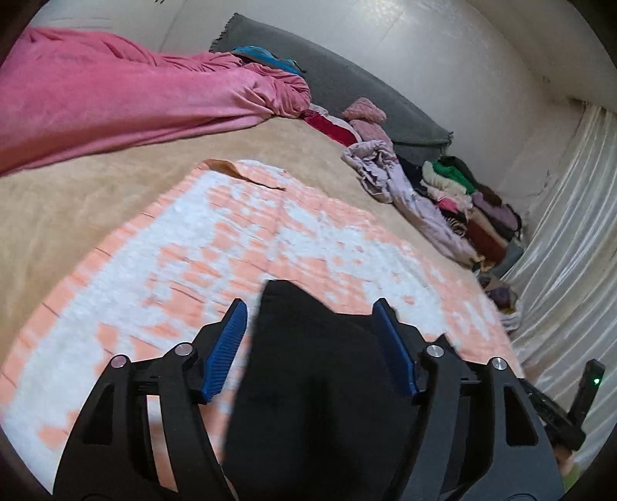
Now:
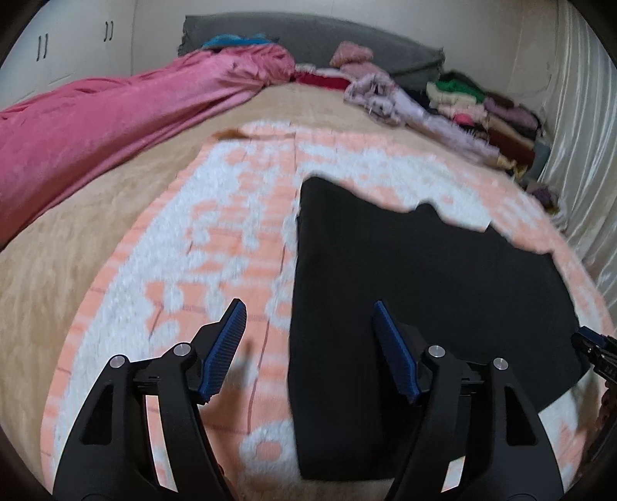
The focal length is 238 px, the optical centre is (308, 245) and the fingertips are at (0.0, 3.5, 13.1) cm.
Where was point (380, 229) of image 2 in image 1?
[338, 336]
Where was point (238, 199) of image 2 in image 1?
[208, 254]
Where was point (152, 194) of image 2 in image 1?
[127, 211]
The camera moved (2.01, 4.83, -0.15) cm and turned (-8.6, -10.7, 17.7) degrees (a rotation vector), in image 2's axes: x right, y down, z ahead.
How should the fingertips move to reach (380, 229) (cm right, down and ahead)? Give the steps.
In image 1: (338, 336)
Lens distortion: too large to triangulate
Estimated depth: about 19.6 cm
Right of the camera: about 6.1 cm
Down from the camera: about -1.4 cm
Offset = (right, down, depth) - fingertips = (6.1, -1.4, 19.6) - (0.0, 3.5, 13.1) = (6.1, -4.9, 6.5) cm
Between the fingers? no
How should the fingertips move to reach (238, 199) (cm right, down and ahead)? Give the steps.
In image 1: (208, 254)
Lens distortion: too large to triangulate
Estimated depth: about 24.5 cm
Right of the camera: about -7.5 cm
Down from the camera: about -5.0 cm
Offset = (right, down, depth) - fingertips = (-7.5, -5.0, 24.5) - (0.0, 3.5, 13.1) = (-7.5, -8.5, 11.4) cm
Between the fingers? no
